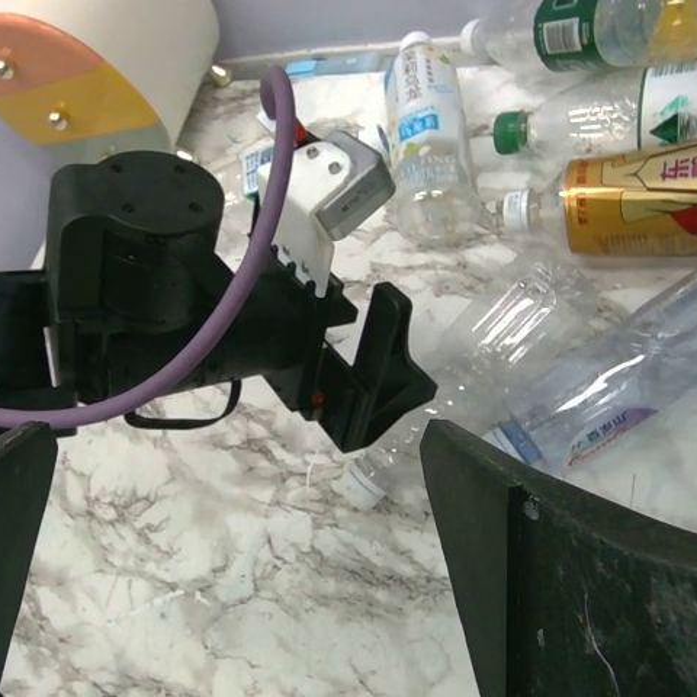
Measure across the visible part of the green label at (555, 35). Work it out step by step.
Real size ≈ 4.5 cm
Edge pixels: (534, 39), (595, 30)
Apparent size = √((595 − 534)² + (39 − 30)²) = 62 px
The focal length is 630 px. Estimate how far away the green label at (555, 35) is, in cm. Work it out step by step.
Depth = focal length × real size ÷ apparent size = 630 × 4.5 ÷ 62 = 45.7 cm
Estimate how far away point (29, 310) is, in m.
0.287
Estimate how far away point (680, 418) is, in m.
0.380
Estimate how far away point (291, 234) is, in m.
0.317
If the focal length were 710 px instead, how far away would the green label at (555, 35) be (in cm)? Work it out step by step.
Depth = focal length × real size ÷ apparent size = 710 × 4.5 ÷ 62 = 51.5 cm
